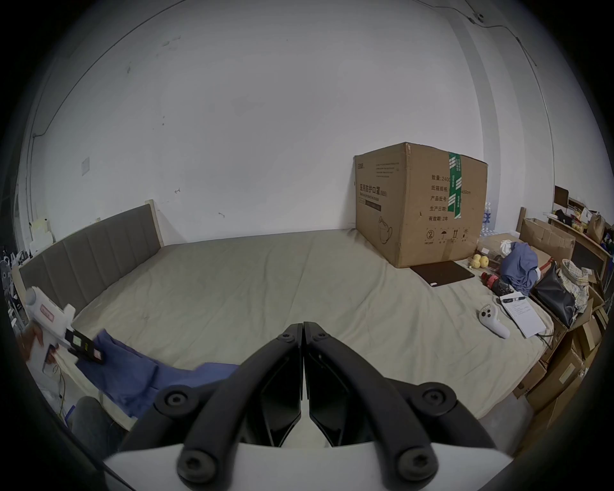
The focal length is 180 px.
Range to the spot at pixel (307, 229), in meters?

About 1.239 meters

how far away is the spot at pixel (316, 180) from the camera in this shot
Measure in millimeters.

About 1125 millimeters

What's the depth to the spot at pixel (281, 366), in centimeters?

About 7.0 centimeters

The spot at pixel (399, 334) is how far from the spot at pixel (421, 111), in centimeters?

About 149.7 centimeters

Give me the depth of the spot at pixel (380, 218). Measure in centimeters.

About 82.6 centimeters

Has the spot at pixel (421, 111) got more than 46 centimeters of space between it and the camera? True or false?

True

